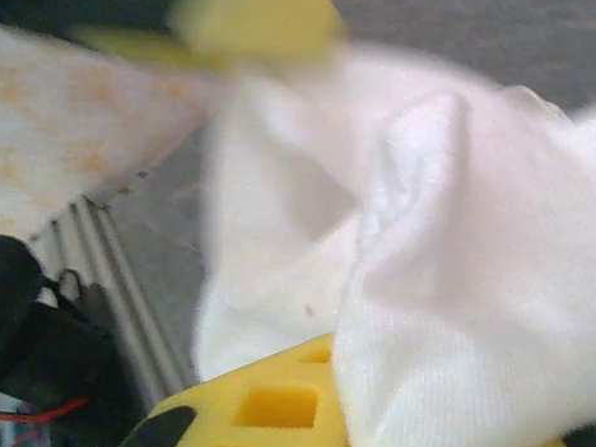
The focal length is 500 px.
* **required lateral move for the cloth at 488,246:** right
